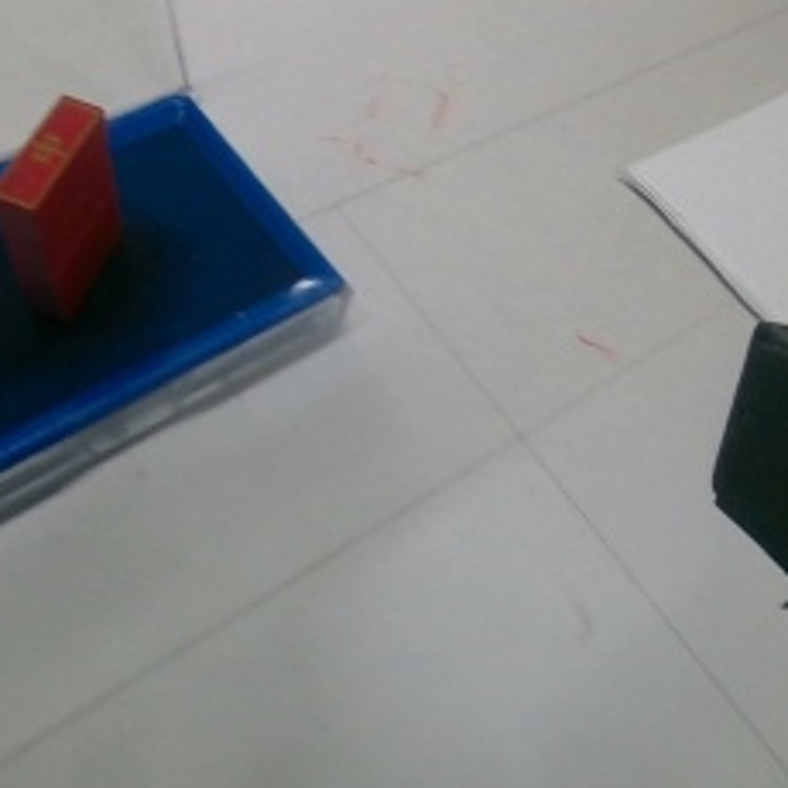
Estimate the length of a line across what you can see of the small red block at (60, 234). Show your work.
True size ≈ 4.6 cm
Edge pixels: (42, 125), (74, 318)
Size in pixels = sqrt((74 - 42)^2 + (318 - 125)^2) = 196 px
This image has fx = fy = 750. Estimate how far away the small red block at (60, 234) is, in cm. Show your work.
Distance = focal length * true size / size in pixels = 750 * 4.6 / 196 = 17.6 cm
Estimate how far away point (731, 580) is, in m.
0.19
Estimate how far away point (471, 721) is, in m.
0.17
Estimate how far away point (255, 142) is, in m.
0.24
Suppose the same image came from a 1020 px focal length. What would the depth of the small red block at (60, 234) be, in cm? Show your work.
Distance = focal length * true size / size in pixels = 1020 * 4.6 / 196 = 23.9 cm
